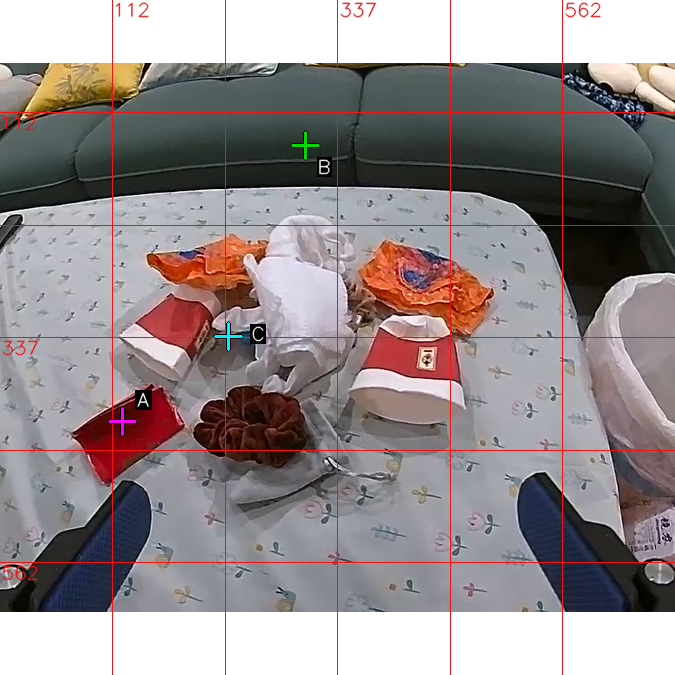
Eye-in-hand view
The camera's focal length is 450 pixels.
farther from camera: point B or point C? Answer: point B
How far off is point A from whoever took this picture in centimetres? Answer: 34.7
